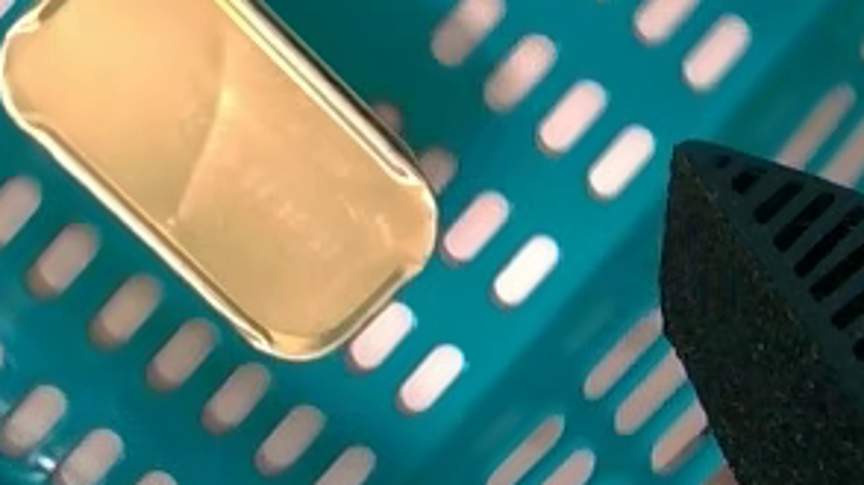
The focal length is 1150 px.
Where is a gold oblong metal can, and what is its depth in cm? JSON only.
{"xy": [148, 72], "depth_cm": 22.3}
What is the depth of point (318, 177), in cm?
23.0
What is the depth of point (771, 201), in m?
0.114
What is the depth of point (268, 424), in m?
0.292
